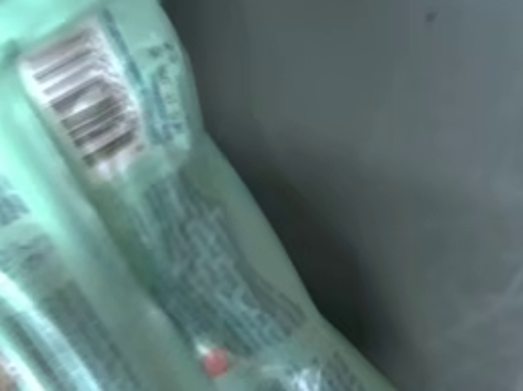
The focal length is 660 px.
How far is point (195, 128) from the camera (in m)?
0.125
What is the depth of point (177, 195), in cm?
12.4
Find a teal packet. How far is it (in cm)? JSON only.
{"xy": [17, 177], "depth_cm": 12.2}
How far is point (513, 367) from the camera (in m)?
0.146
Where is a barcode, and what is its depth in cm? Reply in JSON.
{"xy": [71, 69], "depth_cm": 11.9}
